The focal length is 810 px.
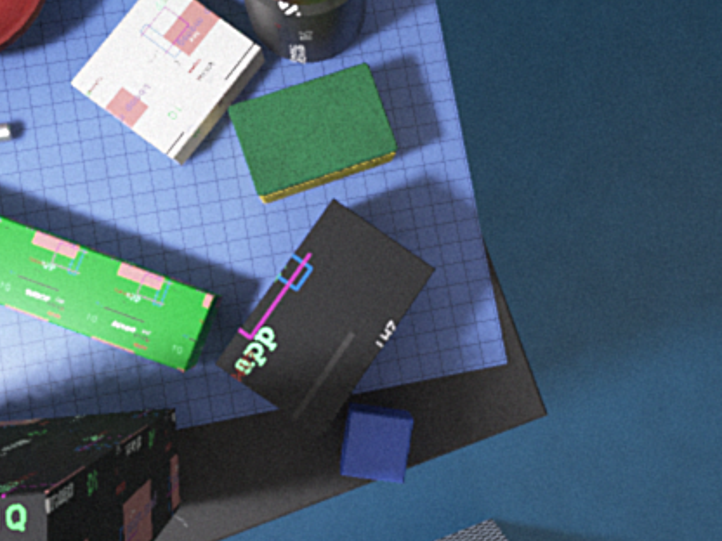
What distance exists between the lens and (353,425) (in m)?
0.47

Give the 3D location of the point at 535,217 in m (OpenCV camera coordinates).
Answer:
(0.272, -0.082, 1.255)

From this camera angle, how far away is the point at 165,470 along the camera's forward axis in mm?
470

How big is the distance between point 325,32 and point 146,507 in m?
0.27

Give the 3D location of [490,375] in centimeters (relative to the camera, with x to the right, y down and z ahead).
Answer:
(8.1, 6.6, 51.3)

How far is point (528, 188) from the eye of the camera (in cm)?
125.7

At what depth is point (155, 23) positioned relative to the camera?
0.48 m

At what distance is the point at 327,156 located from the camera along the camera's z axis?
47.3 centimetres

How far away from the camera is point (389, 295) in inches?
17.19

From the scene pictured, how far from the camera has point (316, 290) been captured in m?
0.44

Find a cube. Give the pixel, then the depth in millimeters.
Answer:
(375,443), 473 millimeters

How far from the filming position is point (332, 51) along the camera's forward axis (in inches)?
19.53

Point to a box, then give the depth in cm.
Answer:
(325, 318), 43.5 cm

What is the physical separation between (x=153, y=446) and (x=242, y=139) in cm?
17.6

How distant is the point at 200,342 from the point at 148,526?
10.8cm
